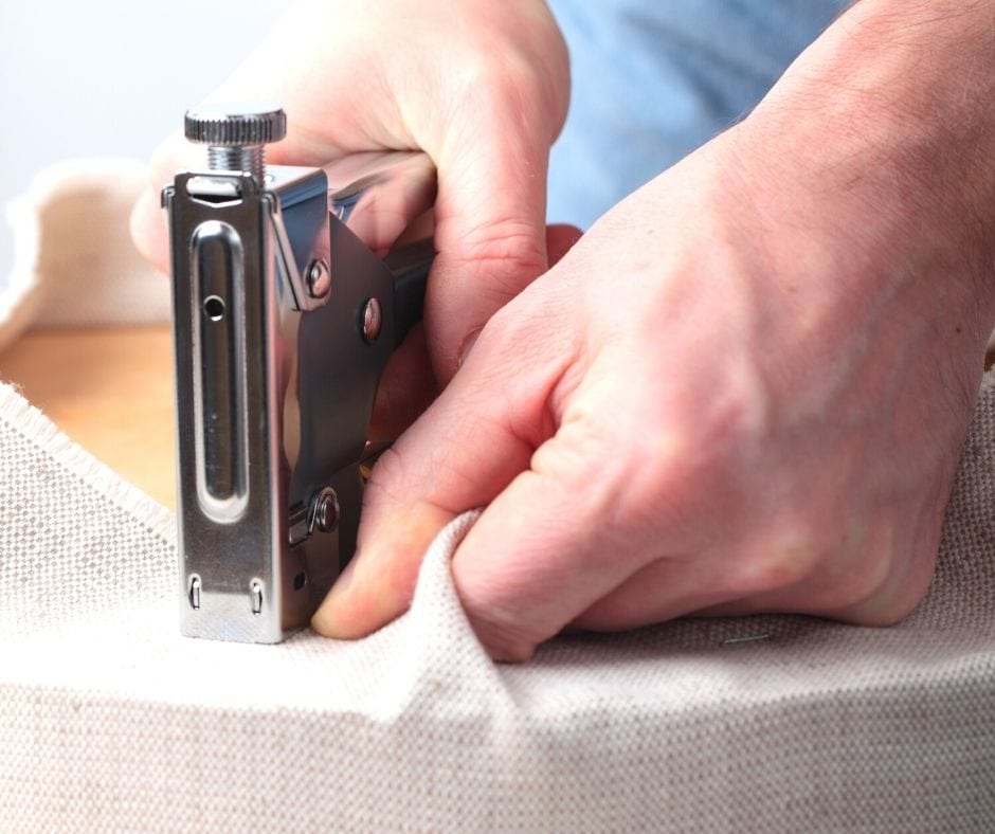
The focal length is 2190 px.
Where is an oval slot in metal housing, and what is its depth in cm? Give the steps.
Position in the image: (218, 370)
Edges: (216, 220), (222, 521)
Apparent size = sqrt((222 - 216)**2 + (521 - 220)**2) = 301 px
Actual size ~ 5.6 cm
Depth = focal length * actual size / apparent size = 2190 * 5.6 / 301 = 40.7 cm
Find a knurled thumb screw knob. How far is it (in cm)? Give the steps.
Position in the image: (236, 134)
Edges: (183, 129), (285, 136)
Apparent size = sqrt((285 - 183)**2 + (136 - 129)**2) = 102 px
Actual size ~ 1.9 cm
Depth = focal length * actual size / apparent size = 2190 * 1.9 / 102 = 40.8 cm
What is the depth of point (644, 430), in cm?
40.0
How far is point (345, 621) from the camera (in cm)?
43.1
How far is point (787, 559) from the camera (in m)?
0.413
